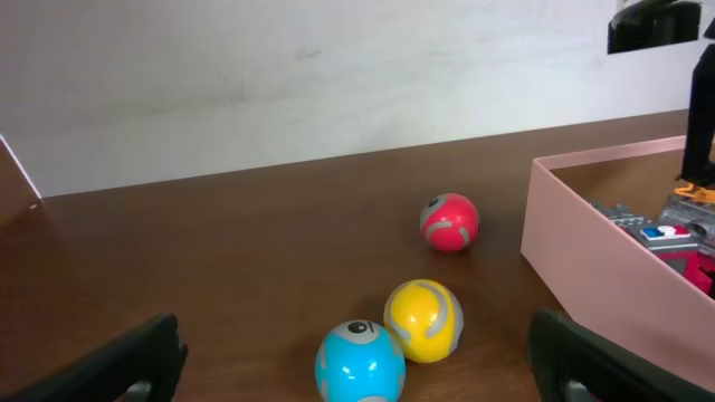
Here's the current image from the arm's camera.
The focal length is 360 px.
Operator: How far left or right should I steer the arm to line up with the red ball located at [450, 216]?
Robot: Approximately 3.4 in to the right.
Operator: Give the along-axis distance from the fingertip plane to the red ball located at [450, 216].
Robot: 9.3 in along the approach axis.
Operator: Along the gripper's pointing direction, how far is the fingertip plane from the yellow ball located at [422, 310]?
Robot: 4.7 in in the pointing direction.
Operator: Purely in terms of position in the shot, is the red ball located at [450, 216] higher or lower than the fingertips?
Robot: In the shot, the red ball located at [450, 216] appears higher than the fingertips.
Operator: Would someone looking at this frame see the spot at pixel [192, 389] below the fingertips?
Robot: Yes.
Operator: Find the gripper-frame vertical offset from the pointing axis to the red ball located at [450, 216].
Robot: The up/down move of the end effector in its own frame that lines it up with the red ball located at [450, 216] is 3.7 in down.
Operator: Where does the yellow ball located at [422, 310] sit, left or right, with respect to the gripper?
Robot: Looks like right.
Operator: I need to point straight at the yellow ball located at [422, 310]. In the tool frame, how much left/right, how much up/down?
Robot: It's 1.7 in to the right and 4.1 in down.
